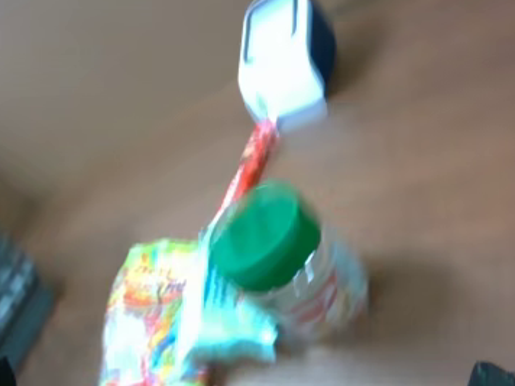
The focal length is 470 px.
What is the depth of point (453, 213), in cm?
28.7
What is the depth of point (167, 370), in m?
0.33
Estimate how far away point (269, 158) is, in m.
0.48
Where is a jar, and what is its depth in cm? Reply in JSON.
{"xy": [281, 256], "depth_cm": 24.0}
